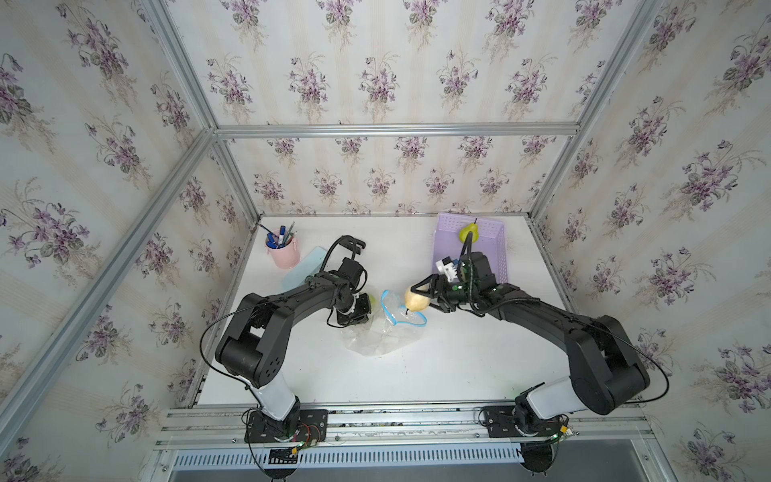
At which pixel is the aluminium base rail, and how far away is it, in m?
(611, 435), 0.742 m
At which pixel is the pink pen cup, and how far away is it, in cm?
(286, 256), 102.8 cm
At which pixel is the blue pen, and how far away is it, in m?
(282, 228), 1.017 m
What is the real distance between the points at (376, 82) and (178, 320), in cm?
89.1
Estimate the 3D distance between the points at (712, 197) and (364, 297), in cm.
82.3
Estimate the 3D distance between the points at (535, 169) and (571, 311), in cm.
52.5
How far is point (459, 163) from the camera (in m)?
1.10
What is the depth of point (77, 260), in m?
0.55
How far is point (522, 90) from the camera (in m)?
0.91
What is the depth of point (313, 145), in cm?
103.5
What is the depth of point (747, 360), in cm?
55.6
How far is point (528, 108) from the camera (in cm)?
94.7
